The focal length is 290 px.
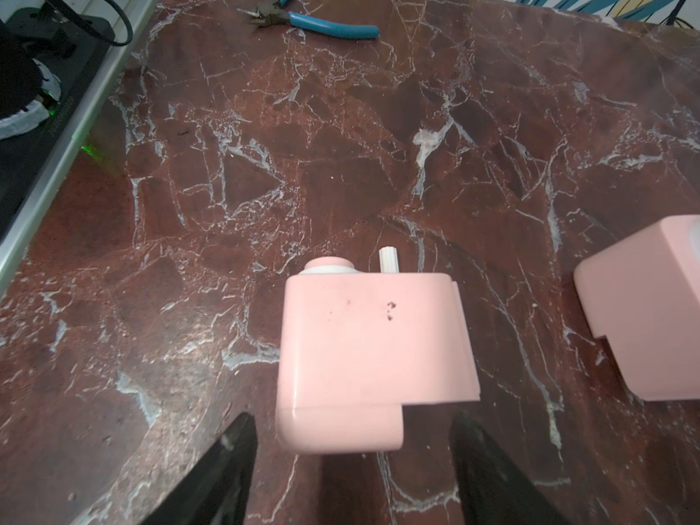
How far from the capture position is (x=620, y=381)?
17.5 cm

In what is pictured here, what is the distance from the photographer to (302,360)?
111 mm

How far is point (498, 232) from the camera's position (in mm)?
210

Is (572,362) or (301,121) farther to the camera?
(301,121)

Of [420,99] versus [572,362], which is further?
[420,99]

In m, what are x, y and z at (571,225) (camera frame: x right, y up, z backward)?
(0.165, 0.026, -0.218)

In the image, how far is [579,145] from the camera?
25.4cm

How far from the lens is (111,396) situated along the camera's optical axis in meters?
0.15

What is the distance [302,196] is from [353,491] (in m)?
0.16

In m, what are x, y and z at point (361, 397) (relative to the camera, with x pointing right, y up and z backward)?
(0.004, -0.045, -0.107)

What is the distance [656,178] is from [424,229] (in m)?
0.22

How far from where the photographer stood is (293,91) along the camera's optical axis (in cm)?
24.5

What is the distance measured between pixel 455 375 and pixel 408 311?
0.03 metres

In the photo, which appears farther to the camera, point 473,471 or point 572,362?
point 572,362

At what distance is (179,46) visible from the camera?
0.25 metres

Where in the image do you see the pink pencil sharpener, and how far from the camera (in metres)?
(372,336), 0.116 metres

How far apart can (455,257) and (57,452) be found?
0.755 ft

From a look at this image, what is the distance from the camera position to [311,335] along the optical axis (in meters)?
0.12
